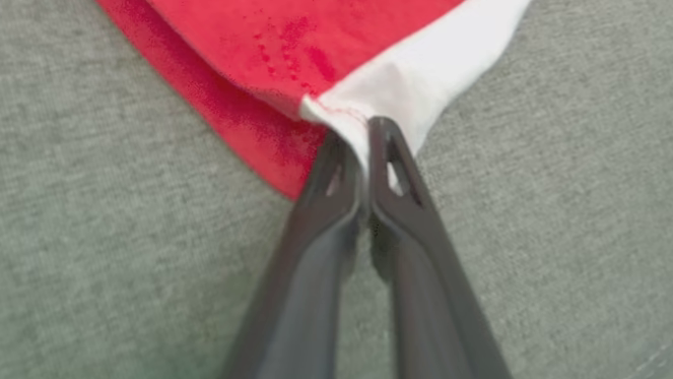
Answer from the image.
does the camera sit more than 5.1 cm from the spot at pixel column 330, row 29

Yes.

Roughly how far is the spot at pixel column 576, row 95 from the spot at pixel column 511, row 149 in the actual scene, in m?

~0.030 m

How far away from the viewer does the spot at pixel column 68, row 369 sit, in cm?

It's 8.0 cm away.

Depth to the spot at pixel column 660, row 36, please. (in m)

The spot at pixel column 660, row 36 sits about 0.148 m away.

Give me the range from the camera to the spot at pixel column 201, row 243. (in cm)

Roughly 8.9 cm from the viewpoint.

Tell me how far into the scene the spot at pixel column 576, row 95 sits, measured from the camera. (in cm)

The spot at pixel column 576, row 95 sits about 12.8 cm away.

